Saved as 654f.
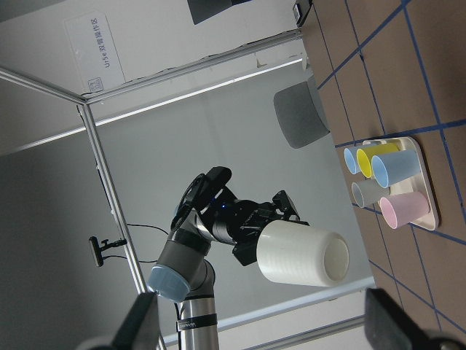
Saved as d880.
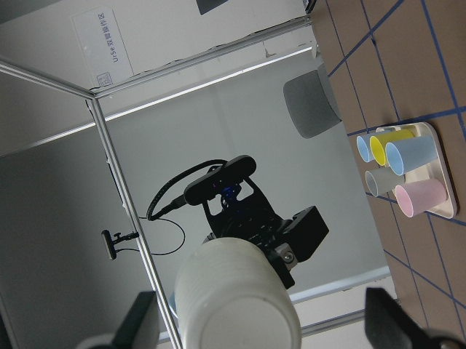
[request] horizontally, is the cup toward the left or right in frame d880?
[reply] right
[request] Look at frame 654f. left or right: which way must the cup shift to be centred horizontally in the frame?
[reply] left
